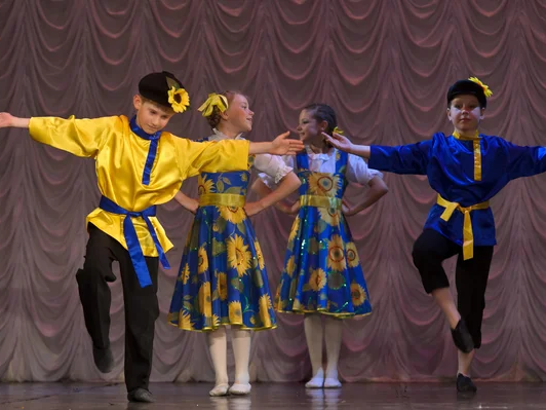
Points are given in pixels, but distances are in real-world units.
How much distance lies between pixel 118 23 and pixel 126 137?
12.4ft

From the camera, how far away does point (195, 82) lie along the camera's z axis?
10711 mm

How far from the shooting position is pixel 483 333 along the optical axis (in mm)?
10399

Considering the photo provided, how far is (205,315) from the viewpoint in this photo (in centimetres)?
807

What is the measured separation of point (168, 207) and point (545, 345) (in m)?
2.43

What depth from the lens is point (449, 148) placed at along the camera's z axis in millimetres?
8187

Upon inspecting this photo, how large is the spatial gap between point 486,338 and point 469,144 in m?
2.44

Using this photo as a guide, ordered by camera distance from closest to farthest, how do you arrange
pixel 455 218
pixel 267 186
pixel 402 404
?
pixel 402 404 → pixel 455 218 → pixel 267 186

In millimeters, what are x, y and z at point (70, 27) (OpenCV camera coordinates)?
(-1272, -1114, 10878)

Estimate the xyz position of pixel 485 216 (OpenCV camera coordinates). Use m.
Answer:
(1.00, 0.05, 8.15)

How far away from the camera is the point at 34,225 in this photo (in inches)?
422

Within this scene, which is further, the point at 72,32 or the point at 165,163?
the point at 72,32

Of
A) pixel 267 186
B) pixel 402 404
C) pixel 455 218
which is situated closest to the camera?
pixel 402 404

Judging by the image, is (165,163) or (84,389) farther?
(84,389)

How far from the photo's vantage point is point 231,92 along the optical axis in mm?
8791

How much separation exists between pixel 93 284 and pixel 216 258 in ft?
4.86

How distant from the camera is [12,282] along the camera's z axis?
10.6m

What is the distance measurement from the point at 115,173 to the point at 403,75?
12.8 feet

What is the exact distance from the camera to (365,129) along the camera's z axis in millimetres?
10679

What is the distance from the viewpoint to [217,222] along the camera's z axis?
8.32 m

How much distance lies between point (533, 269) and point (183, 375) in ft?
7.20

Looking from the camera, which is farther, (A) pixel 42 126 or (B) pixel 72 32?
(B) pixel 72 32

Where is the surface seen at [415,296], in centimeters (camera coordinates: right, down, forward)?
(86, 55, 1049)
